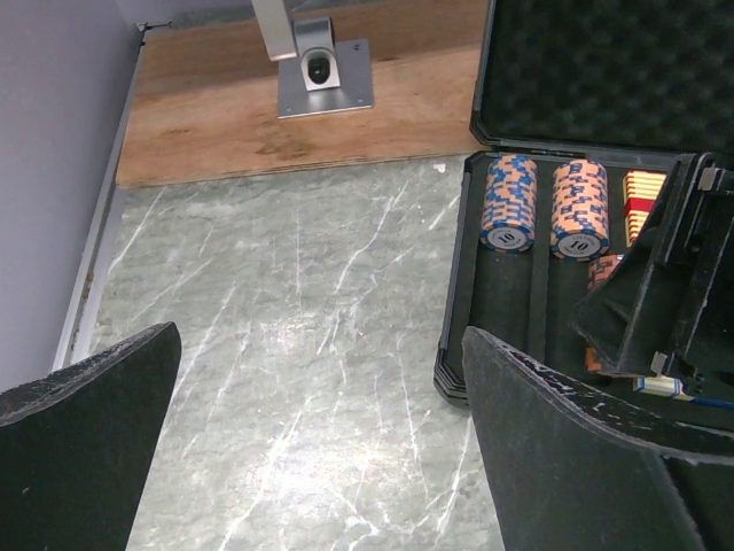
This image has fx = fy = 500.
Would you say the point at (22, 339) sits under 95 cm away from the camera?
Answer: yes
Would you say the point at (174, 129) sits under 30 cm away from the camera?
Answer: no
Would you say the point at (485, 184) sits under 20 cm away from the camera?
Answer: no
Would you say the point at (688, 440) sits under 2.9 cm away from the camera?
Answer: no
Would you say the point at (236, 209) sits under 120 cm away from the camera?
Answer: yes
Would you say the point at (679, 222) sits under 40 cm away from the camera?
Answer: yes
